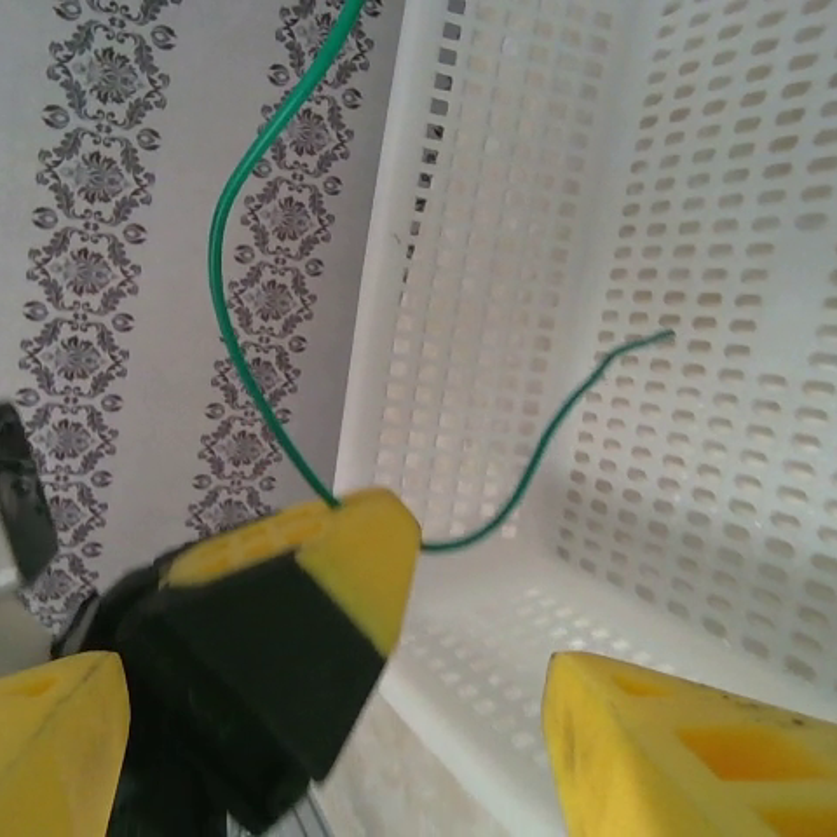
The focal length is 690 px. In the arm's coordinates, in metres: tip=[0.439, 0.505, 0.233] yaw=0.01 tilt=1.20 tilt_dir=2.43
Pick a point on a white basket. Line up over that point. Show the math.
White basket: pixel (607, 173)
Spot straight below the gripper: right of the picture
Gap right in the picture ~ -0.108 m
Gap up in the picture ~ 0.197 m
Picture right, in the arm's axes = (cos(yaw), sin(yaw)) = (cos(0.01), sin(0.01)) = (1.000, 0.010)
Picture up, in the arm's axes = (-sin(yaw), cos(yaw)) = (-0.010, 1.000)
Move = gap right * picture right + gap up * picture up = -0.108 * (1.000, 0.010) + 0.197 * (-0.010, 1.000) = (-0.110, 0.196) m
New position = tip + move = (0.439, 0.505) + (-0.110, 0.196) = (0.329, 0.701) m
Length of the move = sqrt((-0.110)**2 + 0.196**2) = 0.225 m
Already lined up (within 0.02 m)? 0.225 >= 0.02, so no
